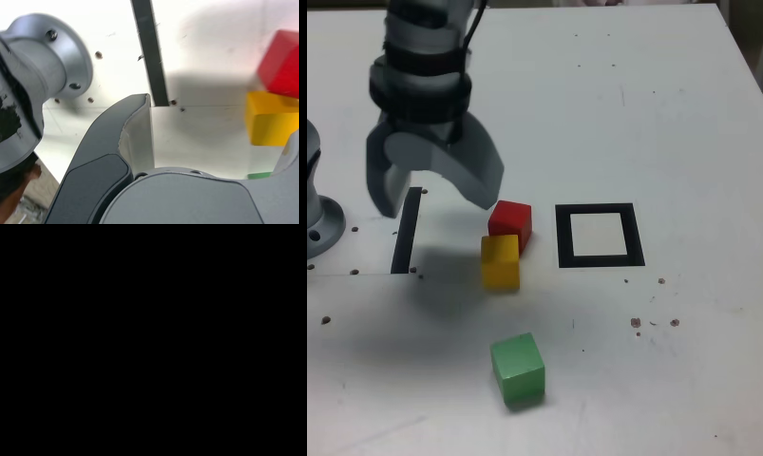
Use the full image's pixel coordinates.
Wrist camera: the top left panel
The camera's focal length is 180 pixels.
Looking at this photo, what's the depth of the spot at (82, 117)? about 278 millimeters
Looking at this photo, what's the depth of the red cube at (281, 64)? about 135 millimeters
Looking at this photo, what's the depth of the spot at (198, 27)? about 166 millimeters
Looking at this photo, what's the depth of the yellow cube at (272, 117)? about 158 millimeters
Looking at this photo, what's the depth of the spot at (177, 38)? about 177 millimeters
